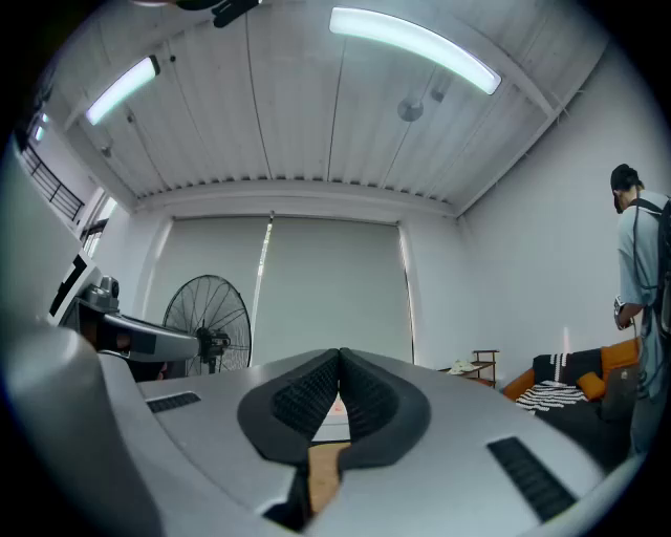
Query: Let me know the depth of the spot at (200,222). (Unit: m) Tell me briefly.
Result: Its depth is about 2.08 meters.
Query: Using depth, how far is the spot at (404,128) from the spot at (200,222) (m)? Tell me briefly.
Result: I'd say 3.18 meters.
Query: Is the spot at (377,169) nearer than 1 meter to the camera or not? (Y/N)
Result: N
Query: Which of the spot at (457,320) or the spot at (404,128) is the shorter distance from the camera? Tell me briefly.
Result: The nearer one is the spot at (404,128).
Query: The spot at (417,194) or the spot at (261,277): which one is nearer the camera? Tell me briefly.
Result: Should be the spot at (261,277).
Query: What's the camera's distance to the spot at (277,241) (m)? Tell me briefly.
Result: Close to 2.10 meters.
Query: Give an estimate of the distance between the spot at (277,241) and the spot at (457,320). (Unit: m) Tell me briefly.
Result: The distance is about 2.68 meters.
